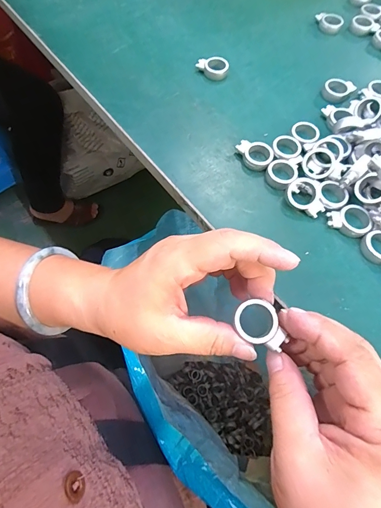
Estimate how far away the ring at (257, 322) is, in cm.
19.4
